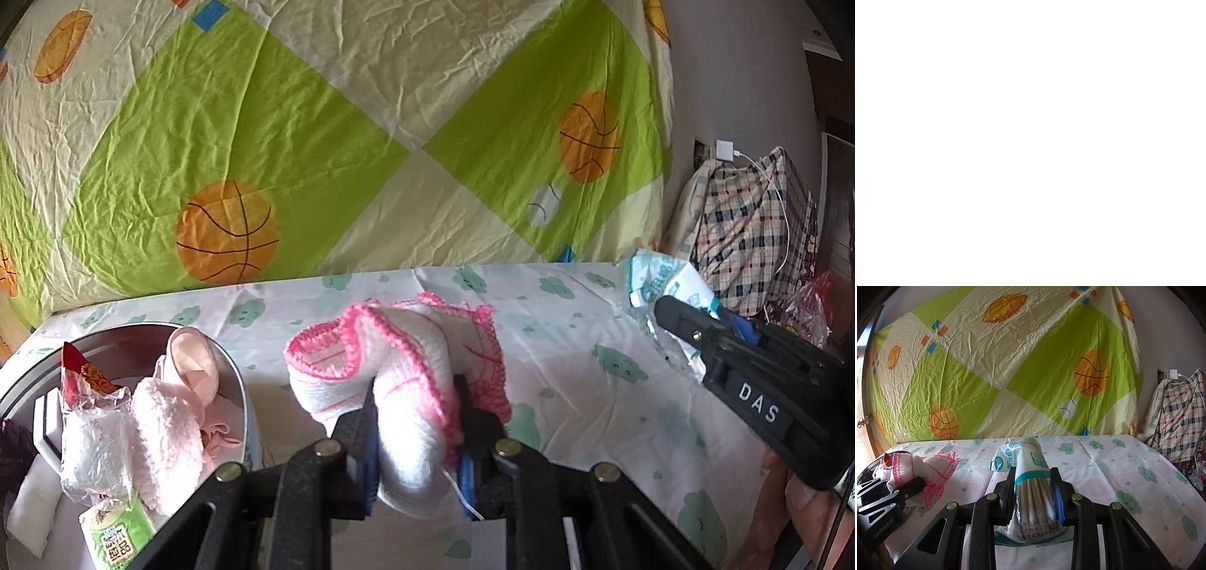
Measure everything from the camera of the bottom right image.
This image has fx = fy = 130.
Which is farther away in this picture, the cloth at (935,469) or the surface at (1140,485)?
=> The surface at (1140,485) is further away.
What is the distance between the camera and the surface at (1005,430)?
=> Roughly 0.467m from the viewpoint.
How far does the camera sit from the surface at (961,466)?
=> 0.308m from the camera.
Could you estimate how far the surface at (1083,513) is from the camera?
=> About 0.061m from the camera.
Depth of the surface at (1012,495) from the viewer?
=> The surface at (1012,495) sits about 0.085m away.
Identify the one closer to the camera: the surface at (1058,366) or the surface at (977,426).
=> The surface at (1058,366), by the look of it.
Could you work out the distance between the surface at (961,466) and the cloth at (935,469)?
=> It's about 0.179m.
